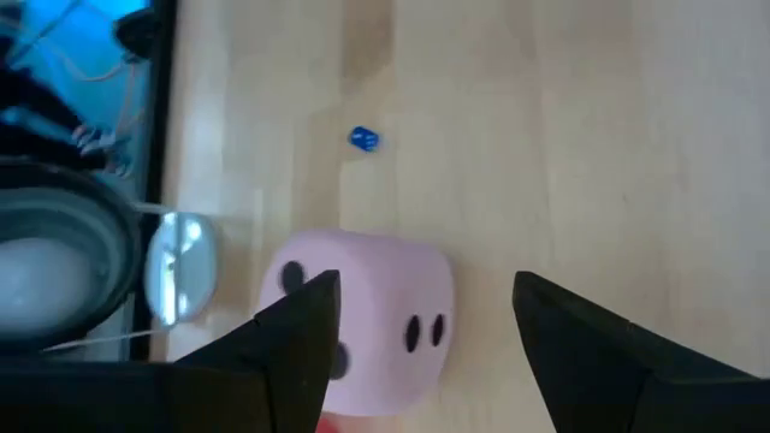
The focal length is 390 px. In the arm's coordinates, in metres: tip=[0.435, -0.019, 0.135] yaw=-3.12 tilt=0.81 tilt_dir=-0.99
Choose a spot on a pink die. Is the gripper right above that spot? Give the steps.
Pink die: pixel (397, 316)
Where the gripper would land: (517, 314)
Gap right in the image ≈ -0.040 m
Gap up in the image ≈ -0.003 m
Image right, in the arm's axes = (cos(yaw), sin(yaw)) = (cos(-3.12), sin(-3.12)) = (-1.000, -0.022)
Image up, in the arm's axes = (-sin(yaw), cos(yaw)) = (0.022, -1.000)
Move = gap right × image right + gap up × image up = -0.040 × (-1.000, -0.022) + (-0.003) × (0.022, -1.000) = (0.040, 0.004) m
New position = tip + move = (0.435, -0.019) + (0.040, 0.004) = (0.475, -0.015) m
Distance to move = √(0.040² + 0.004²) = 0.040 m
Lined up (within 0.02 m)? 0.040 ≥ 0.02, so no
